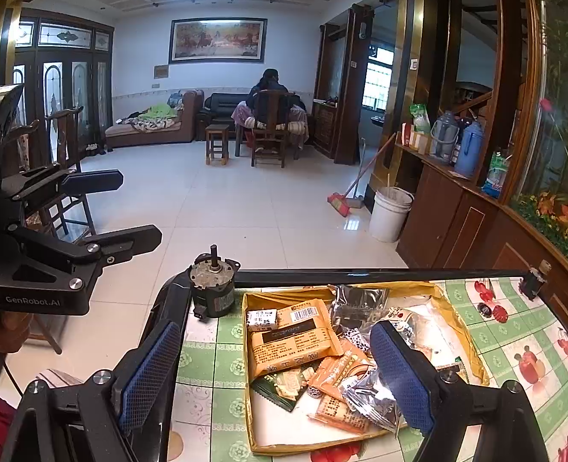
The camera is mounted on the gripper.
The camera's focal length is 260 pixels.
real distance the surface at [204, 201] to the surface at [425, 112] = 200.4 centimeters
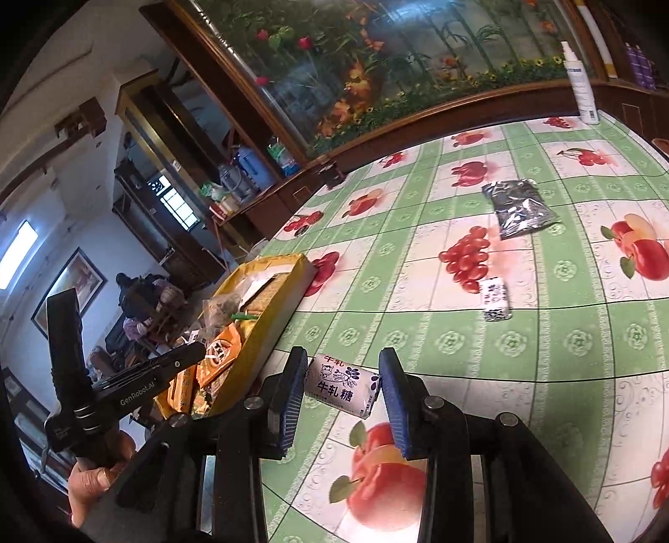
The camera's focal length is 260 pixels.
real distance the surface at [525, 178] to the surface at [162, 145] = 249.2 centimeters
